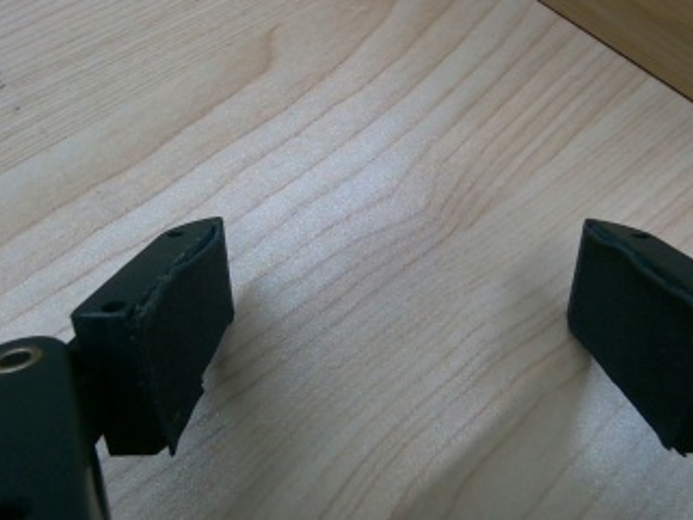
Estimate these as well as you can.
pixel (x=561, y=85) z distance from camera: 12.8 cm
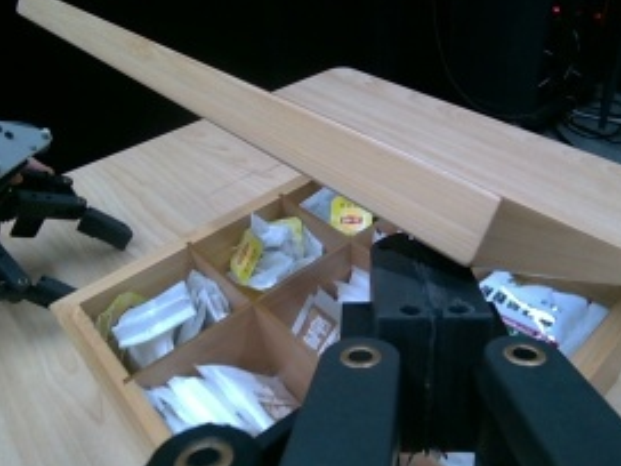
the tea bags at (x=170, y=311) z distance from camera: 26.5 cm
